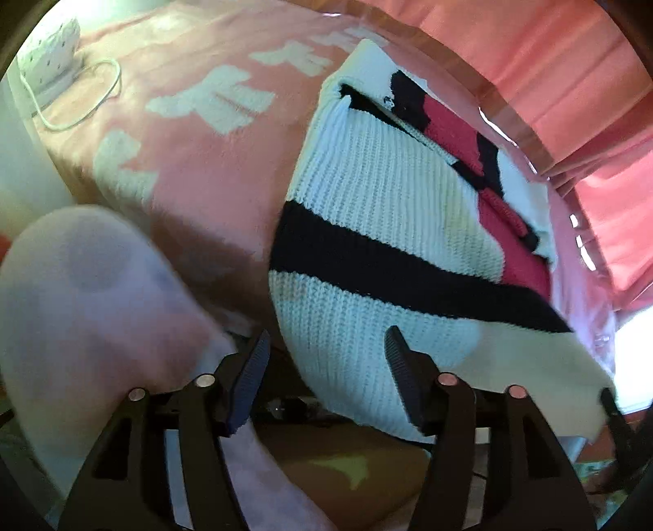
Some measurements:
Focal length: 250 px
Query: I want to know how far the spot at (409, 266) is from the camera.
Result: 18.2 centimeters
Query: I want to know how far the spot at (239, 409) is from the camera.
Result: 6.9 centimeters
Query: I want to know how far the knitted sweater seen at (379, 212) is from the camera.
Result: 18.6 centimeters
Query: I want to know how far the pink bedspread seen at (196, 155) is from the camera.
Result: 16.9 centimeters
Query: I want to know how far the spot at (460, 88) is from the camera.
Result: 44.4 centimeters
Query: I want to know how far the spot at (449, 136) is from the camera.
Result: 24.2 centimeters
